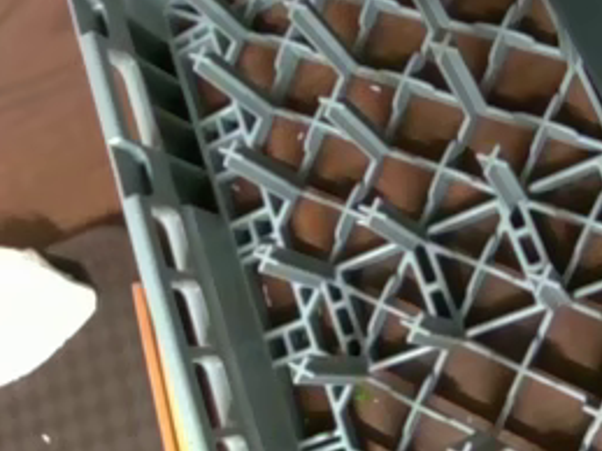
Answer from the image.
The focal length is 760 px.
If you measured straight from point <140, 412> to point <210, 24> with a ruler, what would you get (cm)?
about 23.9 centimeters
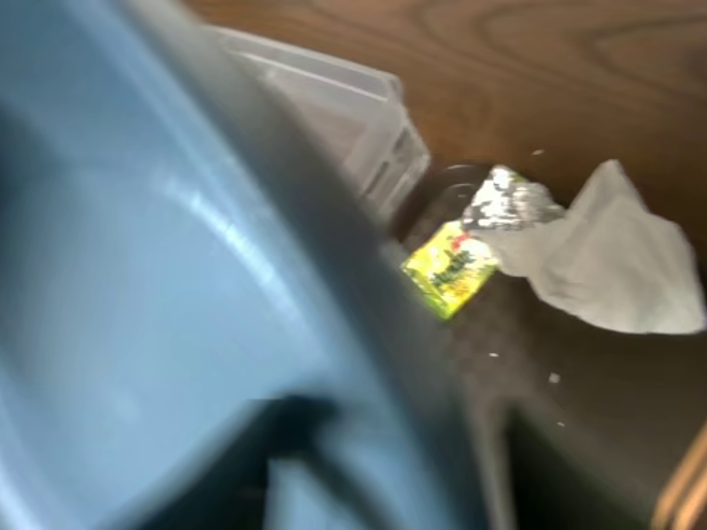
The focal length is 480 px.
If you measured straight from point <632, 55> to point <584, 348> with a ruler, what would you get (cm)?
about 24.8 centimeters
